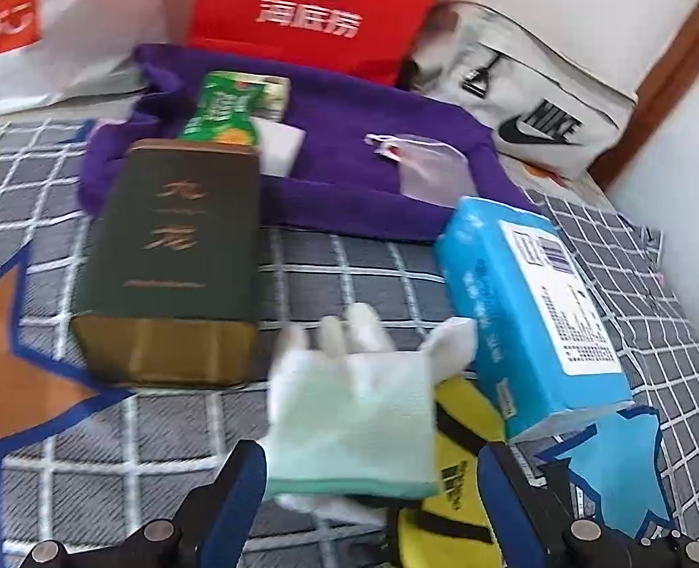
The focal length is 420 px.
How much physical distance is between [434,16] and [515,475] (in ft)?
1.630

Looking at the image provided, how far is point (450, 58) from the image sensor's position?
0.418 meters

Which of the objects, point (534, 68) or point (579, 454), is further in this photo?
point (534, 68)

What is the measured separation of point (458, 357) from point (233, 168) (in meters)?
0.146

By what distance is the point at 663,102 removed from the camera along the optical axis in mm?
543

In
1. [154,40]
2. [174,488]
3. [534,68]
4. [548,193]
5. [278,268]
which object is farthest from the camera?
[548,193]

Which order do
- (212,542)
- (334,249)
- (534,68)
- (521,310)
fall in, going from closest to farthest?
(212,542) < (521,310) < (334,249) < (534,68)

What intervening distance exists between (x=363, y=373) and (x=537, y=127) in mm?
432

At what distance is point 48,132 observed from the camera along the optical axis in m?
0.266

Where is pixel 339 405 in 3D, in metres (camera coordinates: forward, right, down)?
(0.157, -0.004, 0.047)

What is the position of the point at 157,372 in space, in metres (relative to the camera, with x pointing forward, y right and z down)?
(0.172, -0.088, 0.038)

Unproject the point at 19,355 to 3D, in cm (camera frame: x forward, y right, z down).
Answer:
(16.2, -17.2, 2.9)

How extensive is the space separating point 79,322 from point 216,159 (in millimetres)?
111

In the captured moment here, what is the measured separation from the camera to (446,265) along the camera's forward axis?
0.290 m

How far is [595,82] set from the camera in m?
0.441

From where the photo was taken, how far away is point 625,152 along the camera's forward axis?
63.8 centimetres

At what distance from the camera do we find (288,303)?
0.783ft

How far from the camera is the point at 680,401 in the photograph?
31.7 cm

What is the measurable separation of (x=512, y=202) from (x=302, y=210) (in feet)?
0.660

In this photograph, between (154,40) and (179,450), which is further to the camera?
(154,40)

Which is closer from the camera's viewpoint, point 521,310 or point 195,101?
point 521,310

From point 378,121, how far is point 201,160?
0.259 meters

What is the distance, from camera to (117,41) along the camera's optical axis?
275 mm
